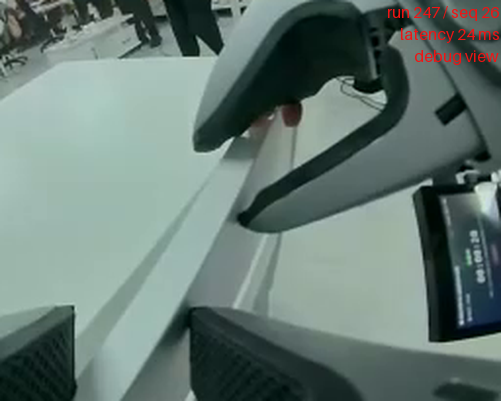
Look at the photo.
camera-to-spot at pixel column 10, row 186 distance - 274 mm
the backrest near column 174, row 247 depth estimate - 117 mm
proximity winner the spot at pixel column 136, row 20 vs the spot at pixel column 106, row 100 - the spot at pixel column 106, row 100
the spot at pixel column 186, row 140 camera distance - 317 mm
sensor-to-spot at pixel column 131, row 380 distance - 88 mm
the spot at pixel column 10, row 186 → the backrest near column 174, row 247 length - 298 mm
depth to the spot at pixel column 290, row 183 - 122 mm
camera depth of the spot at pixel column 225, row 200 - 130 mm
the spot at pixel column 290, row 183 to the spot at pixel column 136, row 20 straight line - 3656 mm
